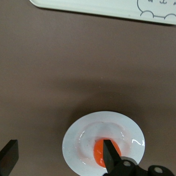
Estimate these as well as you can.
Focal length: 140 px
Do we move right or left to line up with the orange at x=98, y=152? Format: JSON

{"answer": "right"}

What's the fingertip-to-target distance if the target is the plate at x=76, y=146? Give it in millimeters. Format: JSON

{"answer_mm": 277}

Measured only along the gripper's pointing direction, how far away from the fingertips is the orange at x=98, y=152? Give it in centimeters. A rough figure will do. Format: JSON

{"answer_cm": 22}

